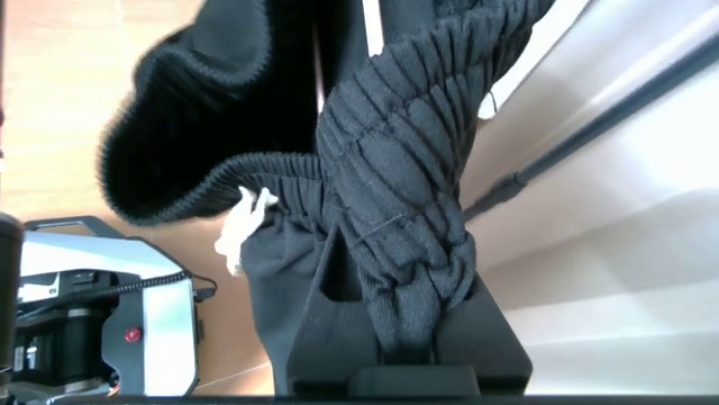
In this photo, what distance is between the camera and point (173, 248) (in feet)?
3.541

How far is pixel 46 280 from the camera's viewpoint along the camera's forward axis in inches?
31.12

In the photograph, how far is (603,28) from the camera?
22.59 inches

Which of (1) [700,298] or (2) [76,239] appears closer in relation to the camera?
(1) [700,298]

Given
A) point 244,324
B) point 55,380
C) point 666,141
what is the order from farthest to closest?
point 244,324, point 55,380, point 666,141

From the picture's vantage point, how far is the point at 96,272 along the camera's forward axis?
0.819m

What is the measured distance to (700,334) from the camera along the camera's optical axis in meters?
0.552

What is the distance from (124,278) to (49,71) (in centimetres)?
82.9

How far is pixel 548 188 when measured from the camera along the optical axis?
72.7 centimetres

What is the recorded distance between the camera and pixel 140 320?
0.793 metres

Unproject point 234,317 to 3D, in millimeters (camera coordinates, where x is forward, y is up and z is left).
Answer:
(1055, -334, 350)

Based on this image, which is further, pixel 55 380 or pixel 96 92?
pixel 96 92

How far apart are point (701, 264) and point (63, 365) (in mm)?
1162

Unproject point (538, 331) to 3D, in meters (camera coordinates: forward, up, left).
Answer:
(0.889, -0.317, -0.457)

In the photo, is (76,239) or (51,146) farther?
(51,146)

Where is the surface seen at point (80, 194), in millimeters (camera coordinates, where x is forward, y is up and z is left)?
(1057, 27, 804)

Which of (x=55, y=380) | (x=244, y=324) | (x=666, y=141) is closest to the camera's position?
(x=666, y=141)

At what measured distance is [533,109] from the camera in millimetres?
741

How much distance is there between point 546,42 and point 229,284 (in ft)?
3.264

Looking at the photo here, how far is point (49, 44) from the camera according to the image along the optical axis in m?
1.198

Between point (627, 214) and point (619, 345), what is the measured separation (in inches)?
10.49

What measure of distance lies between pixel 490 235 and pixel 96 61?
1.388 metres

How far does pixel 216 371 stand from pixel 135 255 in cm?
39.2
